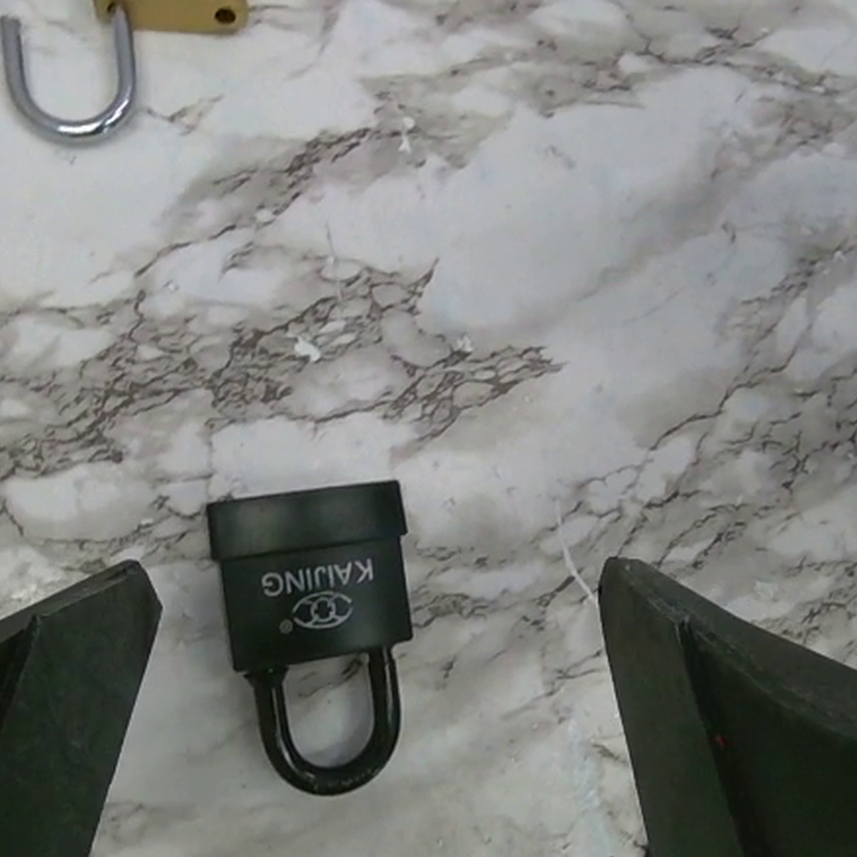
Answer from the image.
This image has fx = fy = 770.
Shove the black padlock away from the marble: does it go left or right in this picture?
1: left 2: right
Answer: 1: left
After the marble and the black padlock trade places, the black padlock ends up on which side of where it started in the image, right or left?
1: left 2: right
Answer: 2: right
